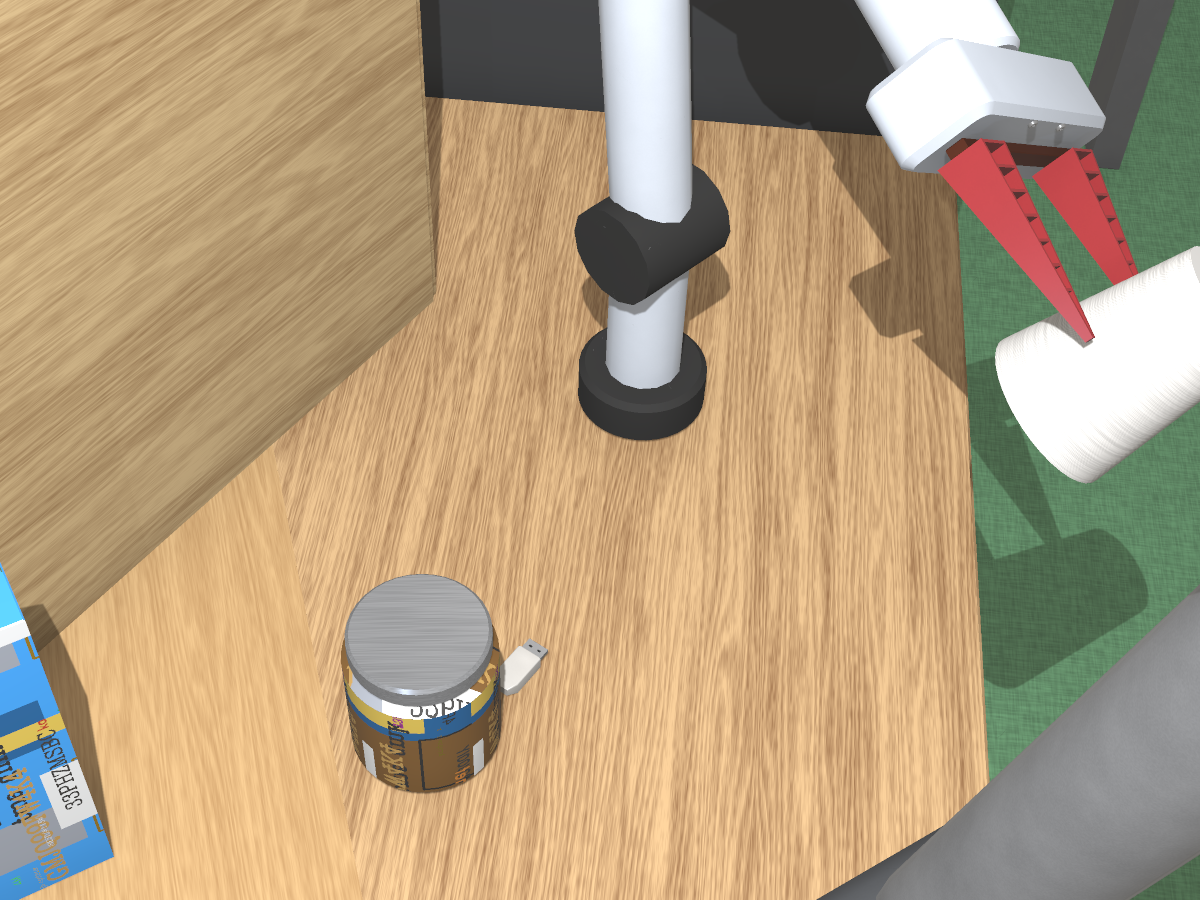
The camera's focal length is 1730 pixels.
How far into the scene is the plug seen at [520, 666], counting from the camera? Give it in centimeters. Approximately 102.9 centimeters.
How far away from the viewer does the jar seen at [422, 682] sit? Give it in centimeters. I'd estimate 91.0 centimeters.
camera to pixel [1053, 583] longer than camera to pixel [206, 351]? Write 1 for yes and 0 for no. 1
